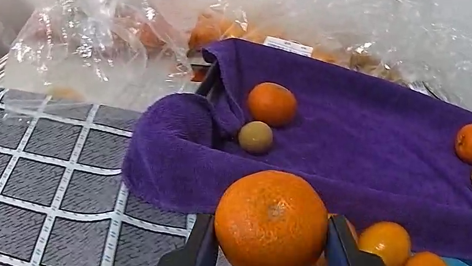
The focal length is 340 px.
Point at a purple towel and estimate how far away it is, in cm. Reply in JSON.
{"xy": [359, 163], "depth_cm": 27.0}
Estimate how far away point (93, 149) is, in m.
0.207
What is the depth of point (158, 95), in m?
0.264
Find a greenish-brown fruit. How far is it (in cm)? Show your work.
Position in the image: (255, 137)
Opposite edges: (237, 137), (272, 137)
Size in the image = 272 - 237 = 35 px
True size ≈ 2.5 cm
Depth = focal length * true size / size in the image = 340 * 2.5 / 35 = 24.3 cm
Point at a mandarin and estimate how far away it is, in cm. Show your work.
Position in the image: (271, 225)
Opposite edges: (222, 250), (322, 200)
Size in the image = sqrt((322 - 222)^2 + (250 - 200)^2) = 112 px
True size ≈ 3.7 cm
Depth = focal length * true size / size in the image = 340 * 3.7 / 112 = 11.2 cm
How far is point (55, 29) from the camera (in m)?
0.250
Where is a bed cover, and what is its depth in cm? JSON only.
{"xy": [0, 185], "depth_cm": 15.7}
